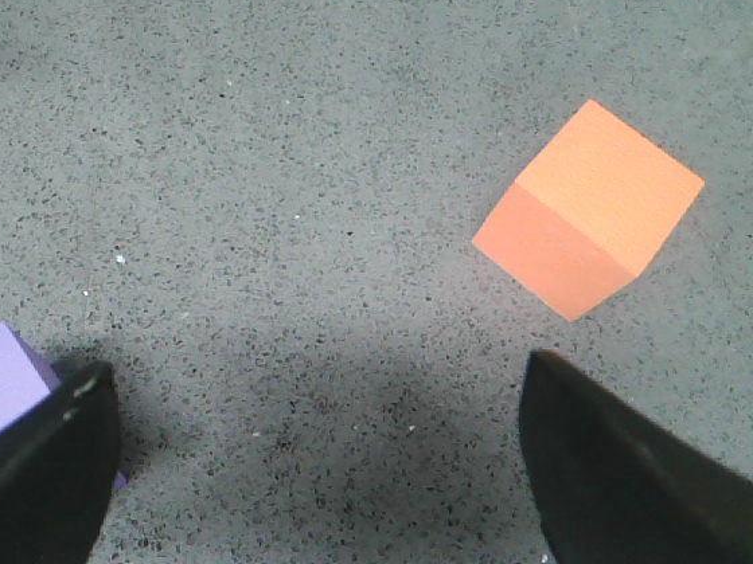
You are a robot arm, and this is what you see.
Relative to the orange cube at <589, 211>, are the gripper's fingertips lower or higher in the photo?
Lower.

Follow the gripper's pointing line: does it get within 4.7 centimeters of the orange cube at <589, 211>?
No.

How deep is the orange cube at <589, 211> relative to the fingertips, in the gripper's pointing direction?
15.7 centimeters.

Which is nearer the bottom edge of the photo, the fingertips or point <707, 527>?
Point <707, 527>.

